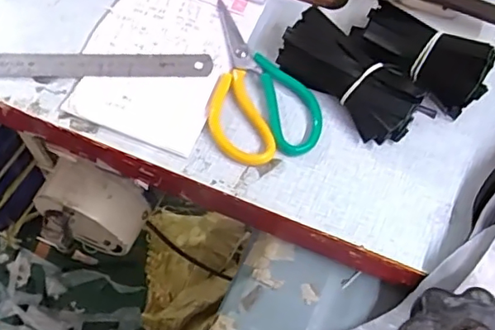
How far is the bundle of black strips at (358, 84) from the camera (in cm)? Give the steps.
Edge pixels: (287, 27), (407, 131)
Real span ≈ 14.9 cm
Apparent span = √((407 − 287)² + (131 − 27)²) = 159 px
Focal length ≈ 550 px
Depth = focal length × real span / apparent span = 550 × 14.9 / 159 = 51.5 cm
